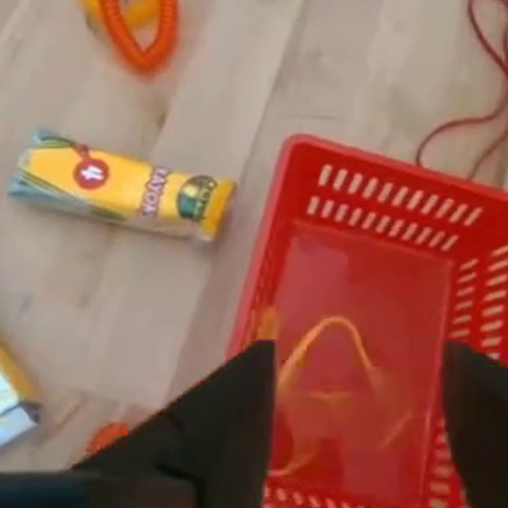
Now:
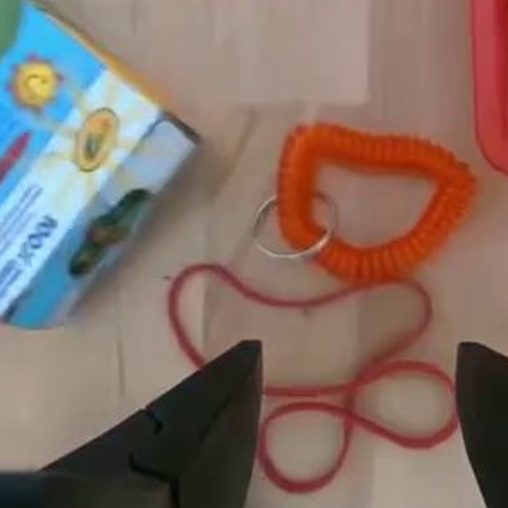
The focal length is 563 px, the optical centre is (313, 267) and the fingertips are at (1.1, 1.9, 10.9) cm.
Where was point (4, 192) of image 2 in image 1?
out of view
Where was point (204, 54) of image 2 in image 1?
[64, 348]
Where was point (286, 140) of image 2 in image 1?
[98, 430]
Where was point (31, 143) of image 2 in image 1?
out of view
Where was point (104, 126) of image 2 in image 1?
out of view
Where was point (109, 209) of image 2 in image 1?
out of view
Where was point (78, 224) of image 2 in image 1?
out of view
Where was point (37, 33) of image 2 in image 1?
out of view
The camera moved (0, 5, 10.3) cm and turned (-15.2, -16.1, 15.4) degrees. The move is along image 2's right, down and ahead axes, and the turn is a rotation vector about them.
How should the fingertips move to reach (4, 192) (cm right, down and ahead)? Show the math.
Same point in image 1: out of view, so can't triangulate
Depth ≈ 14.8 cm
Right of the camera = (x - centre x) · depth / focal length = (4 - 313) · 14.8 / 563 = -8.1 cm
Down from the camera = (y - centre y) · depth / focal length = (192 - 267) · 14.8 / 563 = -2.0 cm
Offset = (right, down, depth) - fingertips = (-8.1, -2.0, 14.8) - (1.1, 1.9, 10.9) = (-9.2, -3.9, 3.9) cm
Between the fingers? no
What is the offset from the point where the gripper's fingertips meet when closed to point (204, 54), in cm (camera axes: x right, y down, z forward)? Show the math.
Same point in image 1: (64, 348)
Lens distortion: small
With the camera's turn undone = (64, 348) rotated by (15.2, 16.1, -15.4) degrees = (245, 236)
Shift in y = 236 - 54 = 182 px
Pixels from centre = 236 - 267 = -31 px
Depth = (focal length · move down - pixels from centre · move ahead) / shift = (563 · 5 - (-31) · 10.3) / 182 = (2815 - (-319.3)) / 182 = 3134.3 / 182 = 17.2 cm
Right of the camera = (x - centre x) · depth / focal length = (204 - 313) · 17.2 / 563 = -3.3 cm
Down from the camera = (y - centre y) · depth / focal length = (54 - 267) · 17.2 / 563 = -6.5 cm
Offset = (right, down, depth) - fingertips = (-3.3, -6.5, 17.2) - (1.1, 1.9, 10.9) = (-4.4, -8.4, 6.3) cm
Between the fingers? no
